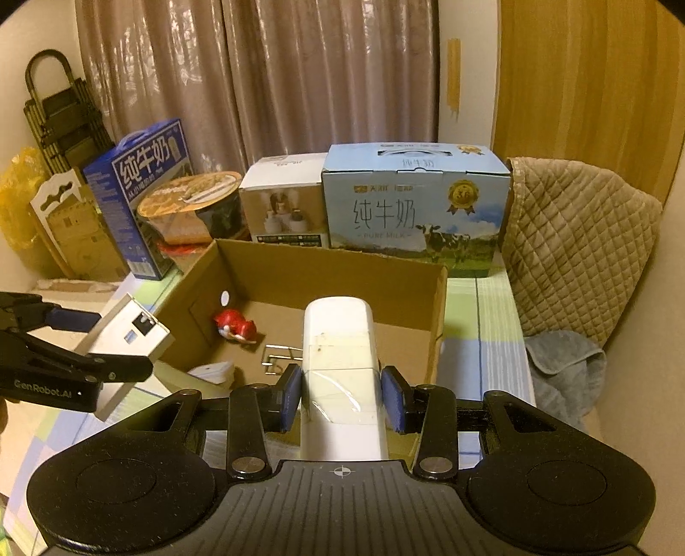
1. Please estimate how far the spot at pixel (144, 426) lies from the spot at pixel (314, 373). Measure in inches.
3.3 in
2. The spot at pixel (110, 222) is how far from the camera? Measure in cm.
50.2 cm, roughly.
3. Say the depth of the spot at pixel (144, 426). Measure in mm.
It's roughly 67 mm from the lens.
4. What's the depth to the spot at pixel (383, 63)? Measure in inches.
That's 40.7 in.
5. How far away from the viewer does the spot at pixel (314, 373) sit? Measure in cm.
Looks like 14.0 cm.
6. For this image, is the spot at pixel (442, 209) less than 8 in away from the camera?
No.
